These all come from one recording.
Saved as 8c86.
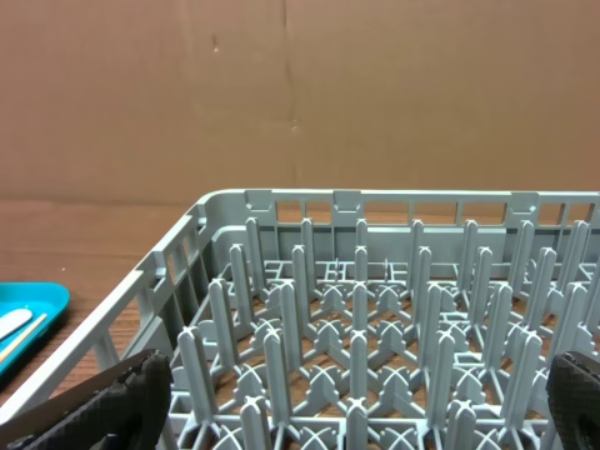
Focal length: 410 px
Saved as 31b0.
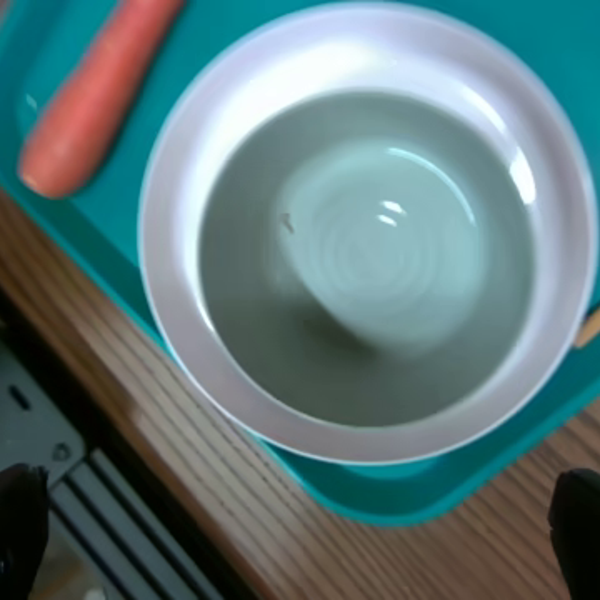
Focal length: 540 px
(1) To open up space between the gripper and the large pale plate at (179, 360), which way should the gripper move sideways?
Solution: Right.
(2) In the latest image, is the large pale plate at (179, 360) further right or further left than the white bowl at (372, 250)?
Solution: Left.
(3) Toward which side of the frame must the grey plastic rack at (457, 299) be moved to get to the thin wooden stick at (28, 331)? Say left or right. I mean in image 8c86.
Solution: Left.
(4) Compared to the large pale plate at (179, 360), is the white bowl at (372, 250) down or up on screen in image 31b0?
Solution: Up.
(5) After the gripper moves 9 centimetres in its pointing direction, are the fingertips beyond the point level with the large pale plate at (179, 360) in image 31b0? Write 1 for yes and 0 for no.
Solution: 0
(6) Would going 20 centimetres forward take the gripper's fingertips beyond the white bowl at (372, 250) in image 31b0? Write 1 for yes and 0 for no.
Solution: 1
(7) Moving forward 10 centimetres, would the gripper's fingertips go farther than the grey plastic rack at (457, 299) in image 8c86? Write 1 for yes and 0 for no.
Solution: 0
